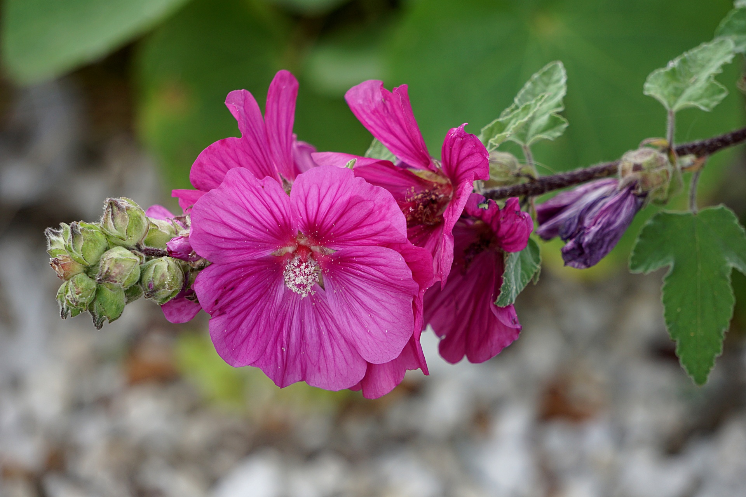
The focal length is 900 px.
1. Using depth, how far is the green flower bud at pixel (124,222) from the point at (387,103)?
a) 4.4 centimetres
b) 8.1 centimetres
b)
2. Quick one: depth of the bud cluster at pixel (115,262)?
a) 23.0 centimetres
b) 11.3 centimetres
a)
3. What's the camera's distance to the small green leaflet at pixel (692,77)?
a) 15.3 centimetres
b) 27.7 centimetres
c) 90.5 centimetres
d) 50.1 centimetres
b)
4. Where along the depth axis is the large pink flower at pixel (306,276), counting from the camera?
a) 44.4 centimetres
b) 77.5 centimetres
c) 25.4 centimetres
c)
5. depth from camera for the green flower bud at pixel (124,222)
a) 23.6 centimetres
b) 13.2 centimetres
a)
